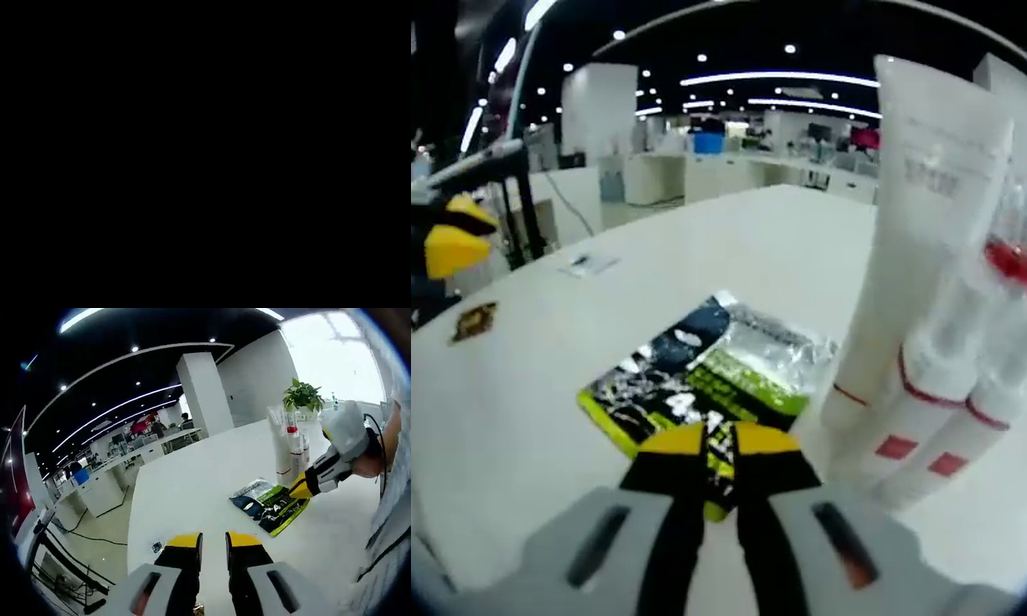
From the viewpoint of this photo, the white table @ (193,501) is 13.9 inches away.
The scene depth at the tall white tube @ (278,446) is 10.5 inches.
Taking depth into account, the white table @ (193,501) and the tall white tube @ (278,446) are 9.9 inches apart.
As far as I can tell, the point at (313,501) is 8.3 inches from the camera.
Between the point at (311,544) and the point at (168,513), the one that comes first in depth is the point at (311,544).
